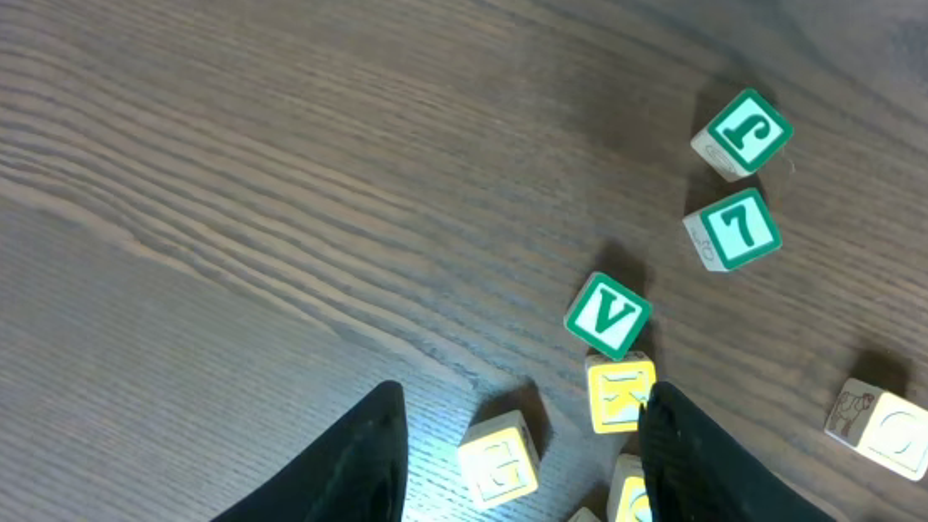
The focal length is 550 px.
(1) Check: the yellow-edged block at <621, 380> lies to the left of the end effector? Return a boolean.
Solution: False
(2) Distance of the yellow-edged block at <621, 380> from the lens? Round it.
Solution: About 24 cm
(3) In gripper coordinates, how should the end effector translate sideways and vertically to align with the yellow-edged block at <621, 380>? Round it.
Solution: 5 cm to the right, 10 cm down
